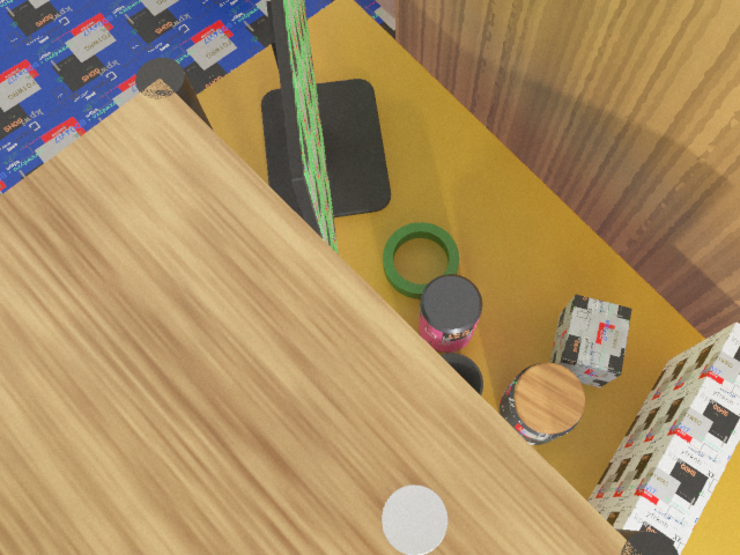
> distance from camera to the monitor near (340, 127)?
~995 mm
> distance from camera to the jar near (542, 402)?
~748 mm
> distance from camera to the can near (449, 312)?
~792 mm
